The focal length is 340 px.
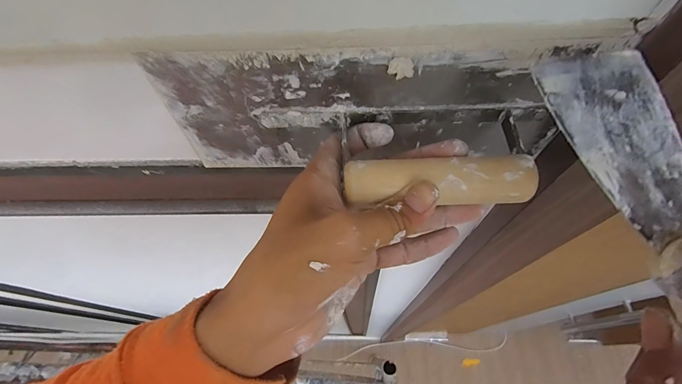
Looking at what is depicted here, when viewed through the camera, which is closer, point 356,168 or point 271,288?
point 271,288

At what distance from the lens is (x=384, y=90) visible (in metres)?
0.205

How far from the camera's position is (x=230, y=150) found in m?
0.259

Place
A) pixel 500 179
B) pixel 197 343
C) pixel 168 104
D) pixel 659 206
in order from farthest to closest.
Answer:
pixel 168 104 > pixel 500 179 > pixel 197 343 > pixel 659 206

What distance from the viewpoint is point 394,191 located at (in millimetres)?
184

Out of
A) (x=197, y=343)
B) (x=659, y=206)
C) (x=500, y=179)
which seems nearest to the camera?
(x=659, y=206)

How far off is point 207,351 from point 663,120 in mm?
228

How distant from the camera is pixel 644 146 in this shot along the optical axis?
141 millimetres

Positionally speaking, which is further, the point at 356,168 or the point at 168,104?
the point at 168,104

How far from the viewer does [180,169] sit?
28.7 cm

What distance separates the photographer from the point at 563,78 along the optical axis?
5.72 inches

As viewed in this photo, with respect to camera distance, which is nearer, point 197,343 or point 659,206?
point 659,206

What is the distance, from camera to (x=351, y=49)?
18.0 cm

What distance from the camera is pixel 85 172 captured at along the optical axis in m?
0.288

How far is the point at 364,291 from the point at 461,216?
6.595 ft

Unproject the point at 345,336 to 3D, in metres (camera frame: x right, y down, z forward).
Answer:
(0.027, 0.930, 2.174)

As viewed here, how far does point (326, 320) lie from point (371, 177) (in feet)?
0.267

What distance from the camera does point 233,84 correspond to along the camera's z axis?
202 millimetres

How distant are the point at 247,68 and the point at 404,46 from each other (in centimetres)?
8.8

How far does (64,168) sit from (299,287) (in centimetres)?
26.2

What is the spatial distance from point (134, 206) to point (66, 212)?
7.7cm

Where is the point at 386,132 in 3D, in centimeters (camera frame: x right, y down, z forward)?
(2.8, -3.7, 21.0)

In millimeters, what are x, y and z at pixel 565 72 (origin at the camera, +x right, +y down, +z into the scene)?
(98, -52, 147)
